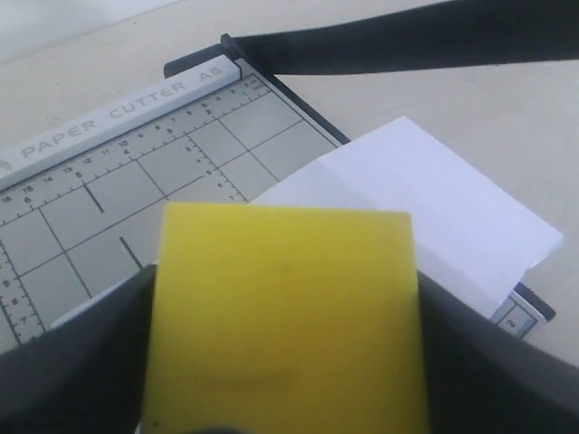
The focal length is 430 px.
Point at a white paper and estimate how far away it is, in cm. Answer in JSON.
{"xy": [479, 240], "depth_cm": 20.4}
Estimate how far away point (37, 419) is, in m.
0.060
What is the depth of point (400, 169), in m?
0.229
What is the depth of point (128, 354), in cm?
8.7
